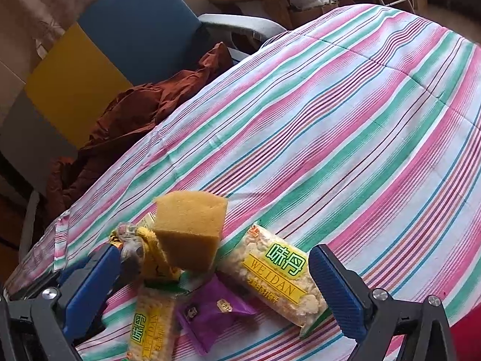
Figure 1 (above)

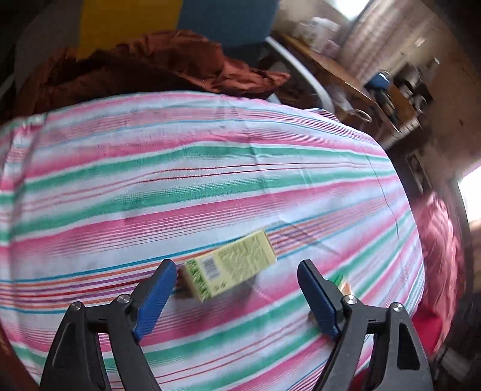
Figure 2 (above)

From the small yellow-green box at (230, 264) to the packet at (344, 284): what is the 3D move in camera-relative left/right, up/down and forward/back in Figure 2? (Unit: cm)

13.7 centimetres right, 5.2 centimetres down, 5.6 centimetres forward.

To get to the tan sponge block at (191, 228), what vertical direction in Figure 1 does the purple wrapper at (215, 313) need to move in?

Up.

